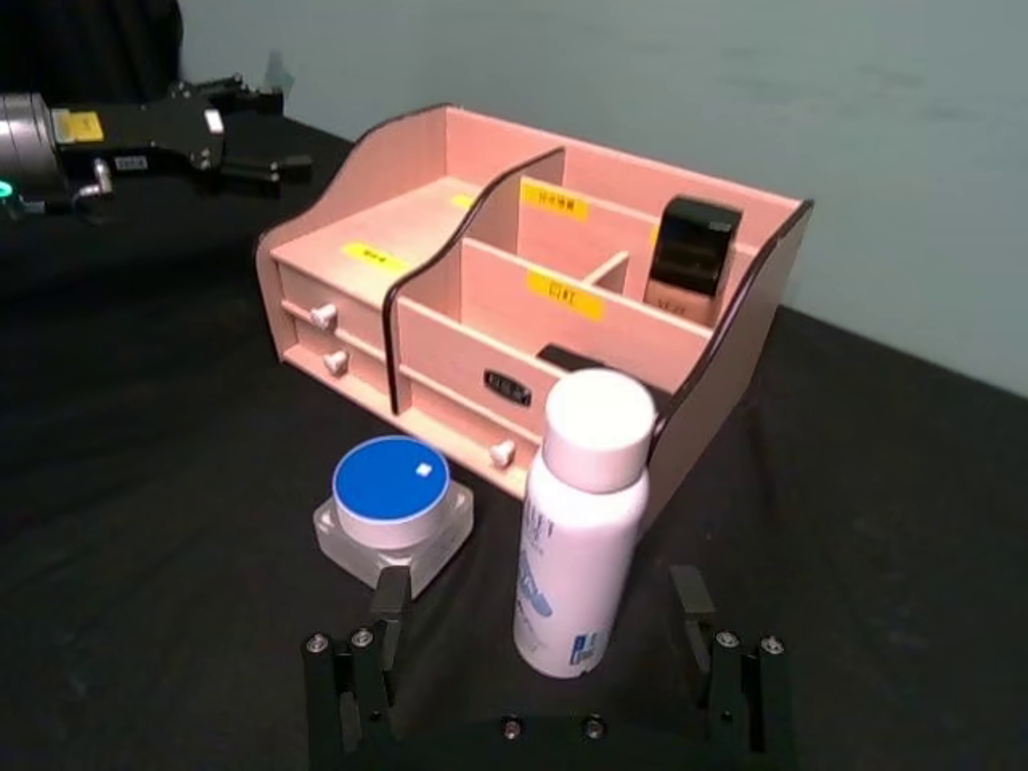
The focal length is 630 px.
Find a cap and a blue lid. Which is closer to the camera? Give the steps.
Cap: pixel (601, 413), depth ≈ 20.2 cm
Blue lid: pixel (391, 481), depth ≈ 29.1 cm
Compare the depths: 20.2 < 29.1
Closer: cap
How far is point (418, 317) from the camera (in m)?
0.34
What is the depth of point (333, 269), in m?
0.38
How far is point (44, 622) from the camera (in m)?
0.29
